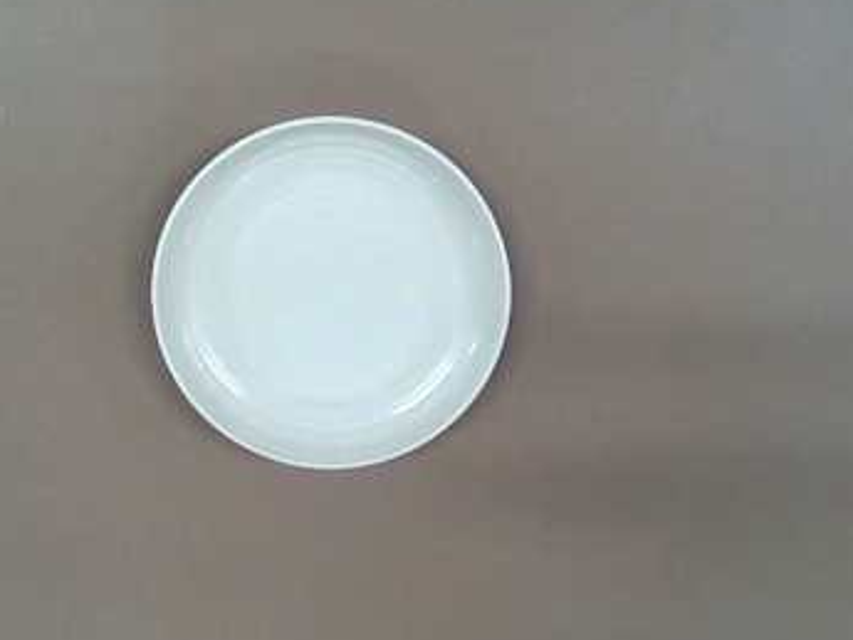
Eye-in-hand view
From where the picture was taken, the beige plate at 332,292 is about 0.552 metres away.
From the image, the width of the beige plate at 332,292 is estimated at 0.201 metres.
